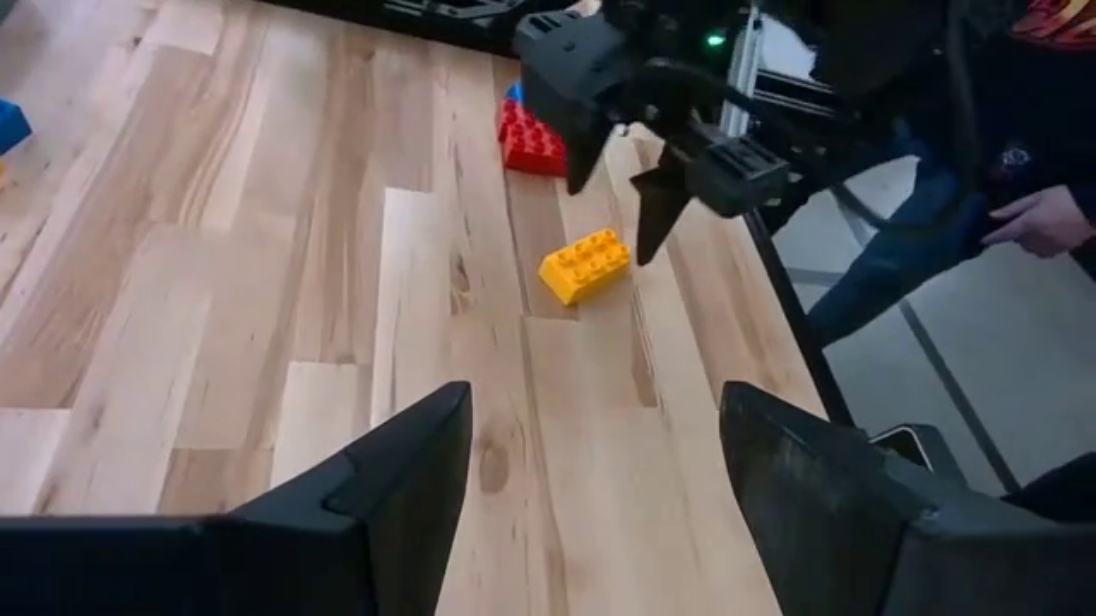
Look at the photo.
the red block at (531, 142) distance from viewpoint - 443 mm.
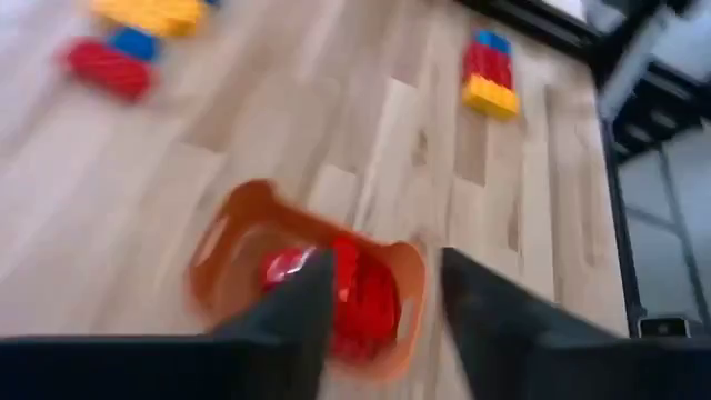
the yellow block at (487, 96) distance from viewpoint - 431 mm.
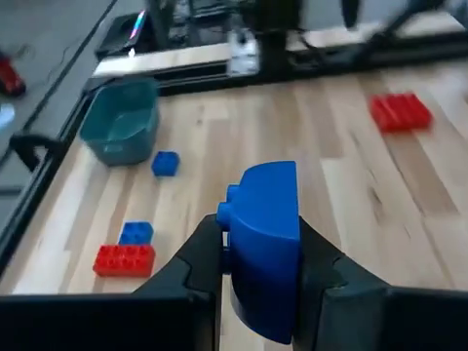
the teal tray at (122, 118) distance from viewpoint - 559 mm.
